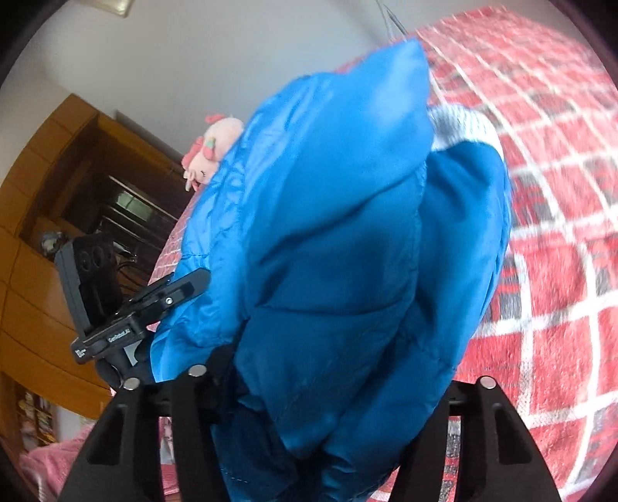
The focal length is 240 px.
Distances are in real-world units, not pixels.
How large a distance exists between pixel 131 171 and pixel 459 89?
2650 mm

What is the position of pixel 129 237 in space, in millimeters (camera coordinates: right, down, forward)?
(-2857, -409, 2985)

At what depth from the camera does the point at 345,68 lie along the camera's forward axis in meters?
0.504

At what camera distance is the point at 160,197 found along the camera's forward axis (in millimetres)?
2215

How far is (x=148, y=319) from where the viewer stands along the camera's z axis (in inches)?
5.22

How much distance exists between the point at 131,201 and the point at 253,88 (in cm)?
253.6

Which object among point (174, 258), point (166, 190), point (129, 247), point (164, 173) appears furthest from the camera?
point (129, 247)

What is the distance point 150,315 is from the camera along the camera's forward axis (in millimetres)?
135

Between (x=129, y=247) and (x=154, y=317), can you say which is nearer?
(x=154, y=317)

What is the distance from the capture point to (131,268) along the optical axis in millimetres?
1539

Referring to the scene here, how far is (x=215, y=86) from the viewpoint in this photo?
1.057 meters

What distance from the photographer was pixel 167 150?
1.641 meters

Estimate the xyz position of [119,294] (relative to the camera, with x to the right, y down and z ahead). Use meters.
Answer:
(-0.194, 0.032, 0.185)

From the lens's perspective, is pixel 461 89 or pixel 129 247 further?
pixel 129 247

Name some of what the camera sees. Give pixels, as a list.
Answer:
- jacket [283, 187]
- wooden cabinet [58, 174]

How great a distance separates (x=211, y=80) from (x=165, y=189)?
4.582ft

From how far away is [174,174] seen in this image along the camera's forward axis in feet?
5.718

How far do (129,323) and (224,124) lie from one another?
2.660ft
